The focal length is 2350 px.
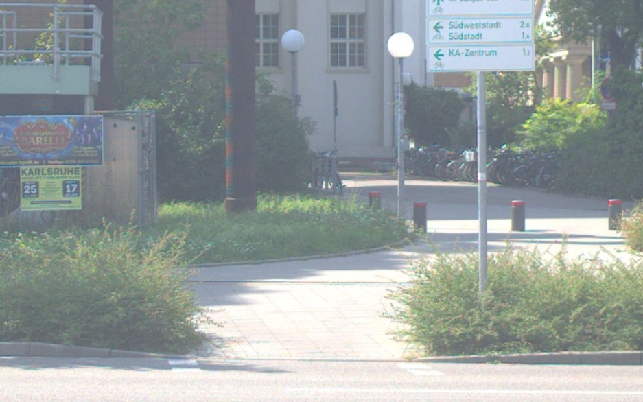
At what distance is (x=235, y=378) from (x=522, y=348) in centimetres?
321

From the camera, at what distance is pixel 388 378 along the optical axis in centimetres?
1954

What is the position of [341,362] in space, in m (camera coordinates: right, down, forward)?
(0.18, 1.43, 21.02)

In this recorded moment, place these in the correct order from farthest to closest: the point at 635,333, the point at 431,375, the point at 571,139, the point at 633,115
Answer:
1. the point at 571,139
2. the point at 633,115
3. the point at 635,333
4. the point at 431,375

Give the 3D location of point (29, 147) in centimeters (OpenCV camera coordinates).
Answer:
(-402, -72, 3224)

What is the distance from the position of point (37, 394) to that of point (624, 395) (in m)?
4.47

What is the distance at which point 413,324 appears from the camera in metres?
23.6

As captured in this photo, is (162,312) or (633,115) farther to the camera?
(633,115)

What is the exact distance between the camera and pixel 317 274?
1153 inches

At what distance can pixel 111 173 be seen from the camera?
1327 inches

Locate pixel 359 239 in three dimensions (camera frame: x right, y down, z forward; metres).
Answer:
(0.54, 0.54, 33.54)

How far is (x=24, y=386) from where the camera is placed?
727 inches

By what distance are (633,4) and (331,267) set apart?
104 ft

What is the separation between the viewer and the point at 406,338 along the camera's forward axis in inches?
895

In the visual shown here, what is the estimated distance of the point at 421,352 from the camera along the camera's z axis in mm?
21460

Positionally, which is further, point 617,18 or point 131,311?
point 617,18

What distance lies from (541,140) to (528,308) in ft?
182

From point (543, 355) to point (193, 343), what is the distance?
11.3 feet

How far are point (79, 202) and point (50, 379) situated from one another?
1330 cm

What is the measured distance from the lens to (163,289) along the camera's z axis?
22.3 meters

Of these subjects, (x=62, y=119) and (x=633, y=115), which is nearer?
(x=62, y=119)

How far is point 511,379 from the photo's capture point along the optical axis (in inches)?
768

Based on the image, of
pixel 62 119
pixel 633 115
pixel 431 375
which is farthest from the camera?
pixel 633 115
